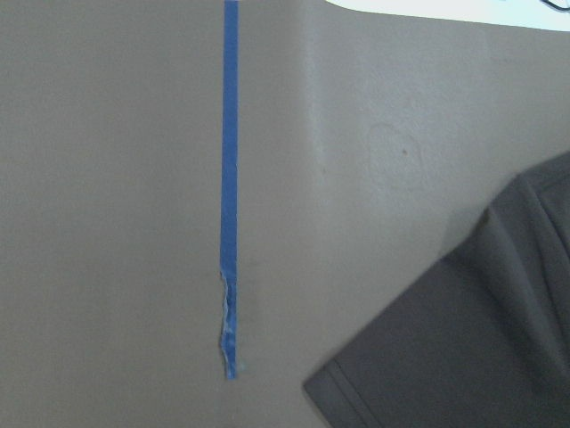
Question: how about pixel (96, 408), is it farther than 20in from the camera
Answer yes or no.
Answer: no

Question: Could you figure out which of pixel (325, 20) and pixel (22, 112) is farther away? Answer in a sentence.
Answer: It's pixel (325, 20).

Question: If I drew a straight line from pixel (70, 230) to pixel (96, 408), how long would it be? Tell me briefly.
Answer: About 4.0in apart.

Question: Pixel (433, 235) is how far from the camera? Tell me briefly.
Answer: Looks like 10.8in.

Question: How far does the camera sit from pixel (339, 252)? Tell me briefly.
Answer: Close to 10.3in.

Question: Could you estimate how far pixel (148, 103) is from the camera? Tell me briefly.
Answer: 10.8in from the camera.

